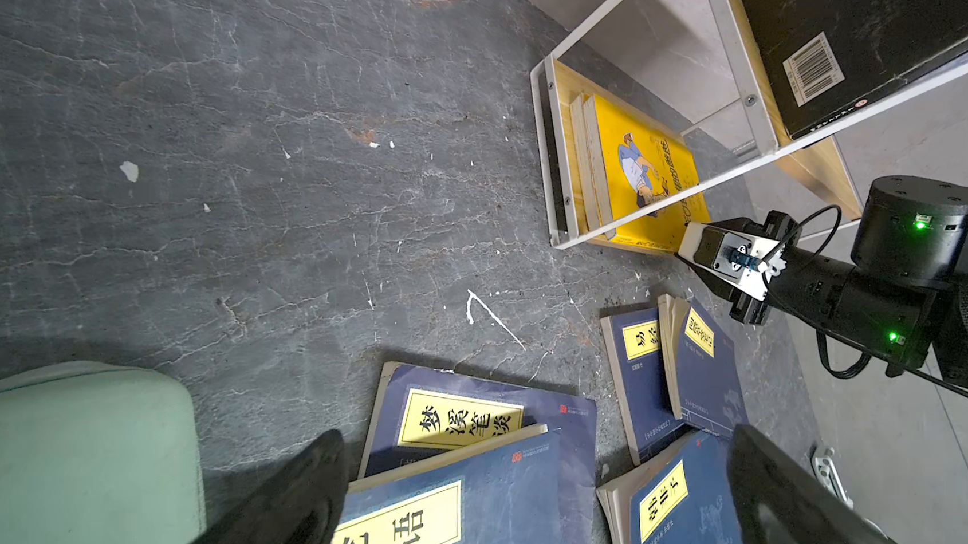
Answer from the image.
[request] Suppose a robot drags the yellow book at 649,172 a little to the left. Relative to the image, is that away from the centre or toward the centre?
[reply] Toward the centre
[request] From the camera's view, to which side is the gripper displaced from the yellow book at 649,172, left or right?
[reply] Left
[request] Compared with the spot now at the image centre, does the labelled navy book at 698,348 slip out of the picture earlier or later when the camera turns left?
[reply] Earlier
